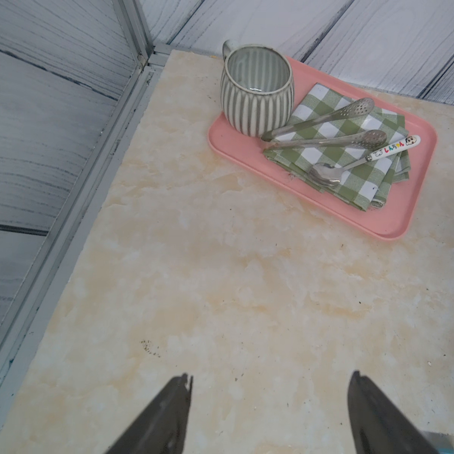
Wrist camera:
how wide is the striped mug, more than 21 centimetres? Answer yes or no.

No

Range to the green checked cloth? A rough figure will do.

I'd say 34 centimetres.

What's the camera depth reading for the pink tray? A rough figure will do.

It's 34 centimetres away.

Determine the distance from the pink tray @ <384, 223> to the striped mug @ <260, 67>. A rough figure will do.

roughly 27 centimetres

